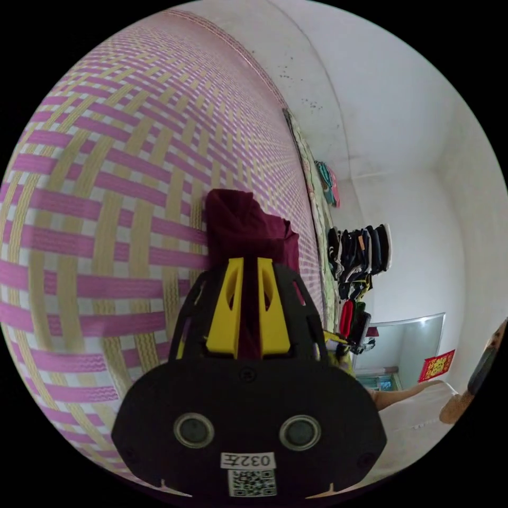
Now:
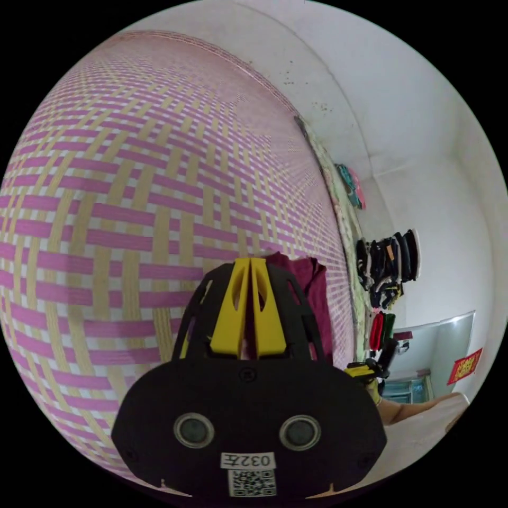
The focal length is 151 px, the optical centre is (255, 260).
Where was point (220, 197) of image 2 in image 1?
[204, 130]
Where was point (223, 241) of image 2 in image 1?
[199, 160]
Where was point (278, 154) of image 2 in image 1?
[262, 127]
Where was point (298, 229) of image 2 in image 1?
[273, 191]
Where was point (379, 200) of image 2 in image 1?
[354, 201]
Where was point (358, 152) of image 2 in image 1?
[339, 152]
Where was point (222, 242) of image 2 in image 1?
[198, 161]
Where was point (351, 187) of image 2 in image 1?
[327, 184]
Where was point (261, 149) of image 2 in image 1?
[246, 116]
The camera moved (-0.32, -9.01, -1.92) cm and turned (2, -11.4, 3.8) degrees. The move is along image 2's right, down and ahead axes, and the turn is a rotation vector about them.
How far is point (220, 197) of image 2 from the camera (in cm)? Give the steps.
Match in image 1: (204, 130)
Lens distortion: too large to triangulate
Estimated depth ≈ 20.2 cm
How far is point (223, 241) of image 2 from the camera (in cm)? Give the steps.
Match in image 1: (199, 160)
Lens distortion: too large to triangulate
Estimated depth ≈ 19.1 cm
